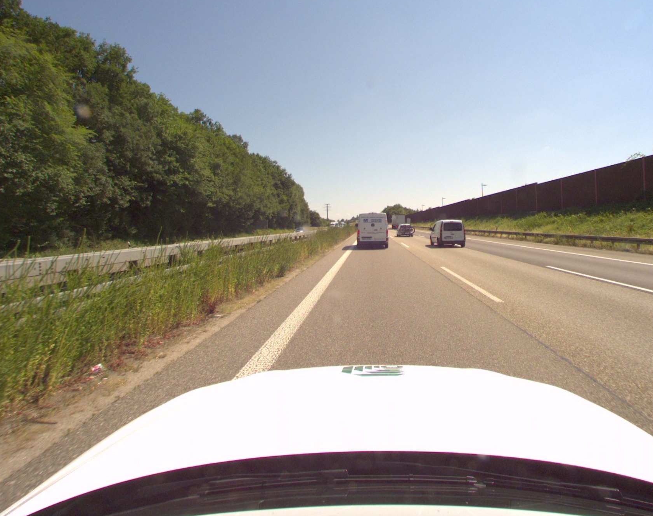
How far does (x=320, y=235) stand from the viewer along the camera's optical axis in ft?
75.7

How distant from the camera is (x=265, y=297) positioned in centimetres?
846

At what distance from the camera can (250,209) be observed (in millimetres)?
72630

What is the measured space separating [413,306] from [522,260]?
9985mm

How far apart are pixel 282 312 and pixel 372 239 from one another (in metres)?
15.9

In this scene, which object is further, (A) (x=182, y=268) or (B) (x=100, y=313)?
(A) (x=182, y=268)

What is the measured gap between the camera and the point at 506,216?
48.6 meters

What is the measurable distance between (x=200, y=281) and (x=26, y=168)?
2561 centimetres

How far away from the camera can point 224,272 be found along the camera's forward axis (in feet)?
27.6

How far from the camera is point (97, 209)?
38.6m

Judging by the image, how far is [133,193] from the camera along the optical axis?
4230 cm

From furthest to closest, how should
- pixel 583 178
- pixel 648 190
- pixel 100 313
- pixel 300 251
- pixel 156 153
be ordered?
pixel 156 153
pixel 583 178
pixel 648 190
pixel 300 251
pixel 100 313

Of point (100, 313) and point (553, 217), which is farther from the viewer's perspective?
point (553, 217)

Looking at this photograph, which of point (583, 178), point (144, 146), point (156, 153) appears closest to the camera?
point (583, 178)

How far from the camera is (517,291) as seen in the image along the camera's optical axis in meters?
8.09

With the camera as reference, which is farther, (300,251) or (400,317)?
(300,251)

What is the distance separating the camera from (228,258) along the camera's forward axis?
29.1ft

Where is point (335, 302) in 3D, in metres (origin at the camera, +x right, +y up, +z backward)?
(0.22, -0.85, -7.46)

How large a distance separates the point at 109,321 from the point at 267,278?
591 centimetres

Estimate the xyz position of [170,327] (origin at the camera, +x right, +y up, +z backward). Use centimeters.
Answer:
(-230, -101, -610)

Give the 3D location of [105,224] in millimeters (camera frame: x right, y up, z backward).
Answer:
(-21990, 3517, -40620)

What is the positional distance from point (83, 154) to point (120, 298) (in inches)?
1282

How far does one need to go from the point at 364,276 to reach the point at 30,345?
323 inches
